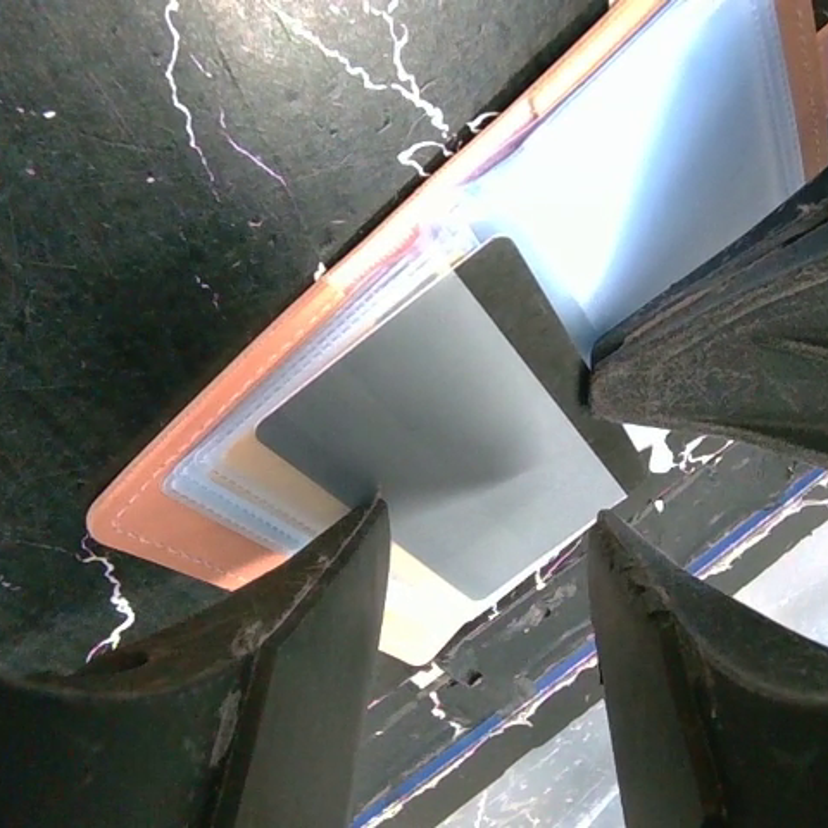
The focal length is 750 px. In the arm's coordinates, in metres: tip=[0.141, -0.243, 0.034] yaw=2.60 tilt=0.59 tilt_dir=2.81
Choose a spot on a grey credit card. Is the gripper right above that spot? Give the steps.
Grey credit card: at (447, 433)
Where the gripper would land: (452, 476)
Gap right in the picture ~ -0.001 m
Gap up in the picture ~ 0.013 m
Picture right, in the arm's axes = (cos(yaw), sin(yaw)) = (cos(2.60), sin(2.60)) = (-0.857, 0.516)
Picture up, in the arm's axes = (-sin(yaw), cos(yaw)) = (-0.516, -0.857)
Move = gap right * picture right + gap up * picture up = -0.001 * (-0.857, 0.516) + 0.013 * (-0.516, -0.857) = (-0.006, -0.012) m
New position = tip + move = (0.141, -0.243) + (-0.006, -0.012) = (0.135, -0.255) m
Distance to move = sqrt((-0.006)**2 + (-0.012)**2) = 0.013 m
Lined up (within 0.02 m)? 0.013 < 0.02, so yes
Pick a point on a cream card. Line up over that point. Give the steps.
Cream card: at (418, 618)
Where the gripper would land: (452, 476)
Gap right in the picture ~ -0.010 m
Gap up in the picture ~ -0.051 m
Picture right, in the arm's axes = (cos(yaw), sin(yaw)) = (cos(2.60), sin(2.60)) = (-0.857, 0.516)
Picture up, in the arm's axes = (-sin(yaw), cos(yaw)) = (-0.516, -0.857)
Move = gap right * picture right + gap up * picture up = -0.010 * (-0.857, 0.516) + (-0.051) * (-0.516, -0.857) = (0.035, 0.039) m
New position = tip + move = (0.141, -0.243) + (0.035, 0.039) = (0.176, -0.204) m
Distance to move = sqrt(0.035**2 + 0.039**2) = 0.052 m
Lined up before the move (within 0.02 m)? 0.052 >= 0.02, so no
